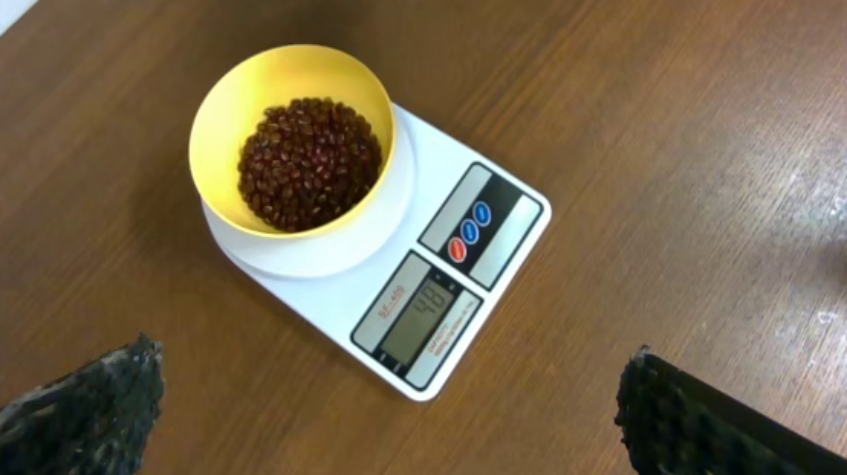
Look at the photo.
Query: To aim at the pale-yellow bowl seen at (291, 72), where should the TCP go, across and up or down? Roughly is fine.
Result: left: 68 millimetres and up: 7 millimetres
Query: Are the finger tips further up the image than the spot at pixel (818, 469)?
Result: yes
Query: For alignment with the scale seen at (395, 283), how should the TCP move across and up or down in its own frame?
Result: left: 2 millimetres and down: 111 millimetres
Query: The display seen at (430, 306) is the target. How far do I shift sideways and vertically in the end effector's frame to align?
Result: right: 20 millimetres and down: 122 millimetres
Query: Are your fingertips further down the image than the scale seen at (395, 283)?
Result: yes
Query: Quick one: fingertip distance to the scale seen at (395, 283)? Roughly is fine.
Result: 217 millimetres
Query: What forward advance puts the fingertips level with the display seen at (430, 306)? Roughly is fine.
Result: 178 millimetres
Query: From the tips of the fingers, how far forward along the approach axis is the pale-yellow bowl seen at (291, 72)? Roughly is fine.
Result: 247 millimetres
